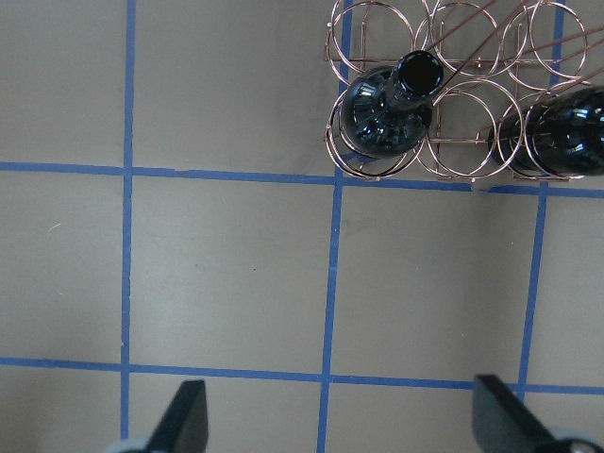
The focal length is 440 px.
### What's the z-distance of the spot at pixel <281, 427> from the camera?
(a) 4 inches
(b) 21 inches
(c) 6 inches
(d) 12 inches
(b)

### In this picture, how far from the camera is the spot at pixel <416, 429>?
(a) 21 inches
(b) 10 inches
(a)

### So how far away from us is the spot at pixel <338, 420> in this picture?
(a) 12 inches
(b) 21 inches
(c) 6 inches
(d) 3 inches
(b)

### Measure the spot at pixel <581, 30> to the spot at pixel <102, 377>, straight line.
(a) 56 inches
(b) 27 inches
(b)

### Which has the larger depth value, the spot at pixel <166, 123> or the spot at pixel <480, 393>?
(a) the spot at pixel <480, 393>
(b) the spot at pixel <166, 123>
(b)

